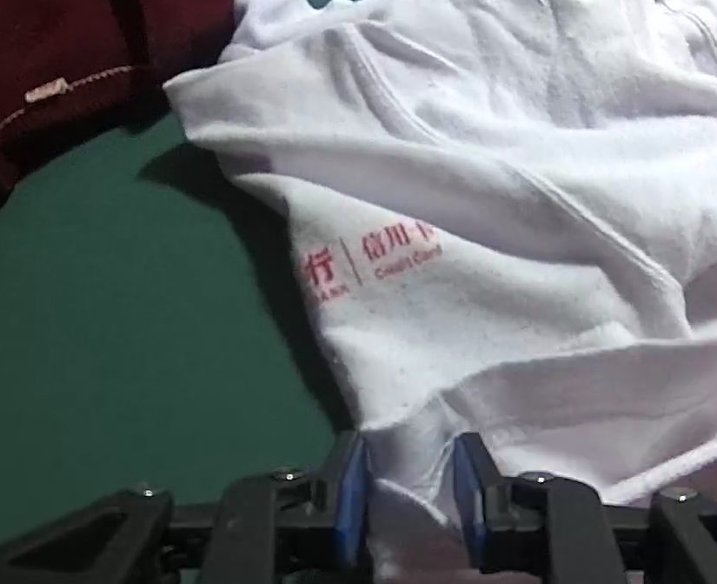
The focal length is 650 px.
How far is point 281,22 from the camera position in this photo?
0.954 feet

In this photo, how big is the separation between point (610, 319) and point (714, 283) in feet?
0.146

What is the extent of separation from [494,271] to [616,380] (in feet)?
0.206

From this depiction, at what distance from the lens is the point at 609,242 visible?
0.191 meters

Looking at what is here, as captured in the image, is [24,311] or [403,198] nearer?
[403,198]

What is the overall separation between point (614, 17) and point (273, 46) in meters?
0.152

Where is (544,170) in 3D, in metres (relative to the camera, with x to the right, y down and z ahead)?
(0.060, -0.040, 0.202)

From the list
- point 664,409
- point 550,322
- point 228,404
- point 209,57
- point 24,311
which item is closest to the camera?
point 664,409

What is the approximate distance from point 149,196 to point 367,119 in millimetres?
107

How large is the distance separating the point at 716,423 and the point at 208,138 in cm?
22.2

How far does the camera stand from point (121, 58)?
315mm

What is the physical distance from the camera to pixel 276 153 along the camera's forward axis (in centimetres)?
24.8

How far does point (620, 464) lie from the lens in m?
0.150

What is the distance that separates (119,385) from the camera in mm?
235

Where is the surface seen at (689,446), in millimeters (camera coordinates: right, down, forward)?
(85, 40, 149)

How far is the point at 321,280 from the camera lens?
213mm

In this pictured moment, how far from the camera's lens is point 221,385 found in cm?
22.5

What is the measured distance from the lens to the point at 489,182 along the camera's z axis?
0.207 m

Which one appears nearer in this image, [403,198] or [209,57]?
[403,198]

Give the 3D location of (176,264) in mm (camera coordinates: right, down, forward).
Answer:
(-76, -11, 263)

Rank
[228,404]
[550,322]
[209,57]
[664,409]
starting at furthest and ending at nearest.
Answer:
[209,57], [228,404], [550,322], [664,409]

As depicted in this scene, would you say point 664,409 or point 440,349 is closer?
point 664,409

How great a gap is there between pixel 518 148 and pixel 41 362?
208mm
